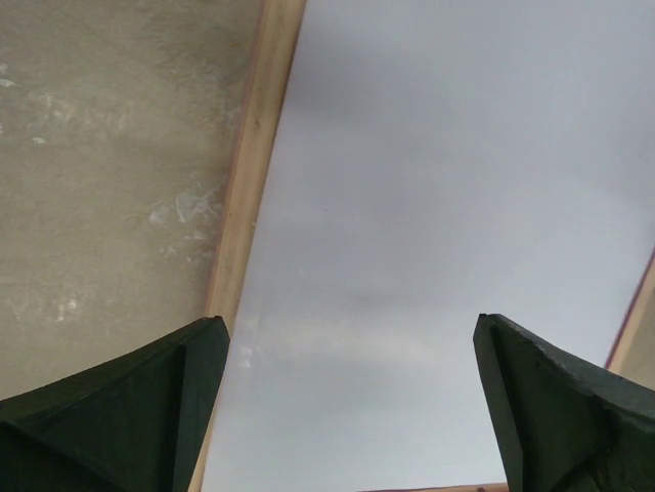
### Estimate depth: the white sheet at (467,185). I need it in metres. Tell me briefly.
About 0.272 m from the camera.

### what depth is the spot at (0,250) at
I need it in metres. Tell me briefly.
Depth: 0.216 m.

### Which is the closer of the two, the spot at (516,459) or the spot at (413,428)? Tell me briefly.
Pretty sure it's the spot at (516,459).

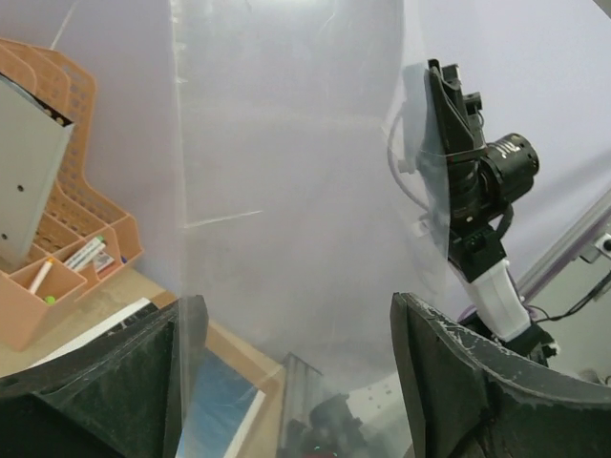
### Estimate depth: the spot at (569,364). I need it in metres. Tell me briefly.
About 2.647 m from the camera.

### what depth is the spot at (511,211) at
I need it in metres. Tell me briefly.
Depth: 0.458 m.

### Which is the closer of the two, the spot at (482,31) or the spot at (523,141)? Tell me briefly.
Pretty sure it's the spot at (523,141).

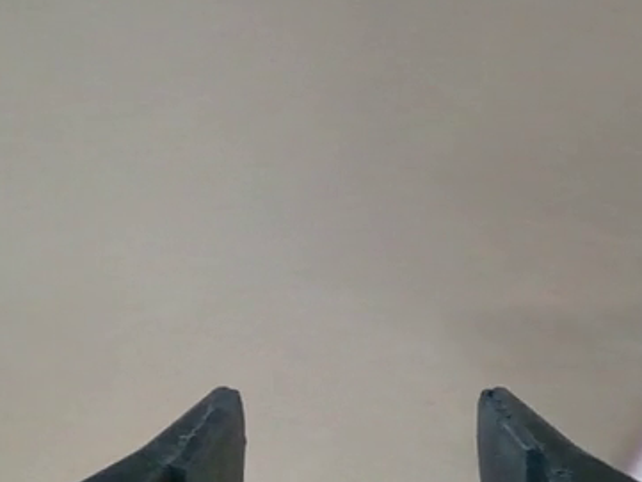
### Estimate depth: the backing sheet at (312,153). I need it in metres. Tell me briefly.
About 0.248 m from the camera.

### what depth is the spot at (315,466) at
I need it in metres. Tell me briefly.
Depth: 0.251 m.

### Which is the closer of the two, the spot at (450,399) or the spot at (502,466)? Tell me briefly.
Pretty sure it's the spot at (502,466).

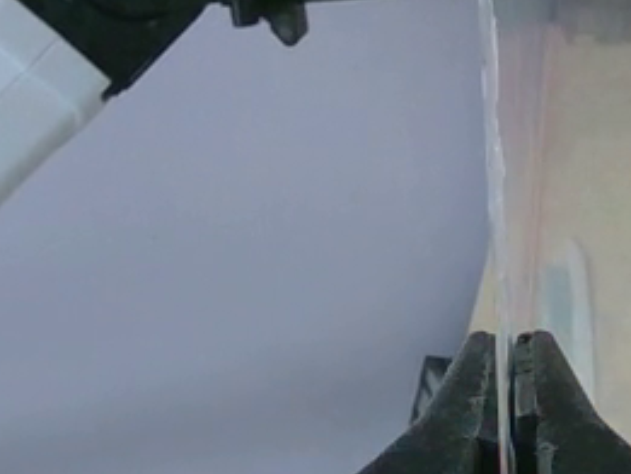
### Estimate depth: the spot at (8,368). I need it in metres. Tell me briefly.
About 0.758 m from the camera.

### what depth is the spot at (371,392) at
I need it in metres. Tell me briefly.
Depth: 0.813 m.

